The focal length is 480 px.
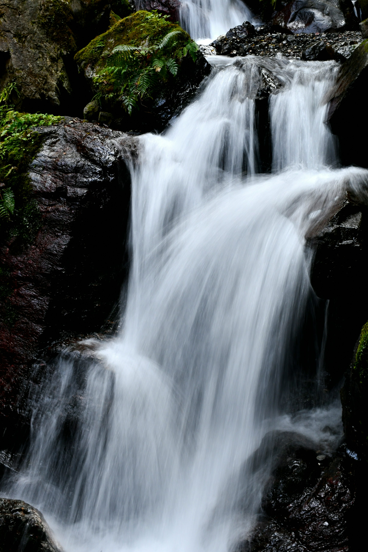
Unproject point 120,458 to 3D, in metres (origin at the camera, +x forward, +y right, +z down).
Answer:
(3.76, -0.46, 1.33)

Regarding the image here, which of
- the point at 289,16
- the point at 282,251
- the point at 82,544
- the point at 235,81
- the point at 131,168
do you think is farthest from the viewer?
the point at 289,16

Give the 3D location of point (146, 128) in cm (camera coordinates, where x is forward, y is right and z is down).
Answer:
(584, -47, -184)

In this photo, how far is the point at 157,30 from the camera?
5910 millimetres

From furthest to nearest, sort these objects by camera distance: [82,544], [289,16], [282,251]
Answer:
[289,16] → [282,251] → [82,544]

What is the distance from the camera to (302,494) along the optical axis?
3.14 metres

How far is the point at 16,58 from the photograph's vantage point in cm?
542

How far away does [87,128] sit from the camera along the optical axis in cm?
474

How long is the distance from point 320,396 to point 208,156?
3.00m

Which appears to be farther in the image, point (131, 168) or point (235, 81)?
point (235, 81)

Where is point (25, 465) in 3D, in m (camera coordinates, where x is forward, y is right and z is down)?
(3.72, -1.14, 1.36)

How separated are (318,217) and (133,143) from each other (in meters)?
2.26

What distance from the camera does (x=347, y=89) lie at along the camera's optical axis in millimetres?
4877

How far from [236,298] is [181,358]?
2.31 ft

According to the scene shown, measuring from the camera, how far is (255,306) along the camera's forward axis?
413cm

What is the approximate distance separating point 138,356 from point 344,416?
6.14ft

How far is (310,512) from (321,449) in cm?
49

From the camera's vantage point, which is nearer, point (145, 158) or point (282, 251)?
point (282, 251)

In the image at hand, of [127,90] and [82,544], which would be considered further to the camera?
[127,90]

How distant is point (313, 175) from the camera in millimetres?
4973

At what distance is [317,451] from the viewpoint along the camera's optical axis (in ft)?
11.1

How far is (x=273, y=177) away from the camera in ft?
17.2

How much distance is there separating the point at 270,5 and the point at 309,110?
4.67 m
